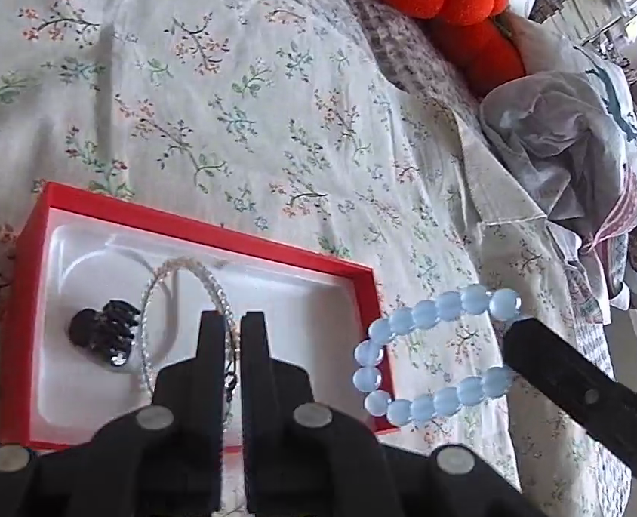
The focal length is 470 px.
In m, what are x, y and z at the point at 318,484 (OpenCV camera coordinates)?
(0.001, 0.037, 0.071)

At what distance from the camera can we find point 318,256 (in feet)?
0.77

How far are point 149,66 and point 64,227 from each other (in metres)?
0.19

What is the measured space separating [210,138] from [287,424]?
0.25 meters

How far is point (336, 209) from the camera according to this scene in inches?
14.13

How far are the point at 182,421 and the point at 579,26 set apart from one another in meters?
1.40

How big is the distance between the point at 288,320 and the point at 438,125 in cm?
42.2

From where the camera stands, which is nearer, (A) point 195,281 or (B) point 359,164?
(A) point 195,281

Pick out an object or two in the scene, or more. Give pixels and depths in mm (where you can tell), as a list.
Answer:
- red box [24, 340]: 123 mm
- thin clear-bead bracelet [167, 309]

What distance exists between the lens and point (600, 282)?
658 millimetres

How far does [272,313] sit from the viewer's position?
0.729 ft

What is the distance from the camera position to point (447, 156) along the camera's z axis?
21.70 inches

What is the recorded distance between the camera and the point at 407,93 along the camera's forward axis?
58.5cm

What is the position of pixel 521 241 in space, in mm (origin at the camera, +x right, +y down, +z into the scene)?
(265, -16, 564)

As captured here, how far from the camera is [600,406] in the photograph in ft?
0.41

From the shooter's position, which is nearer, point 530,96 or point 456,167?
point 456,167

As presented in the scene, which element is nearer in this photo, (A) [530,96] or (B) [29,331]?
(B) [29,331]

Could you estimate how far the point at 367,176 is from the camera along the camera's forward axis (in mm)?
450
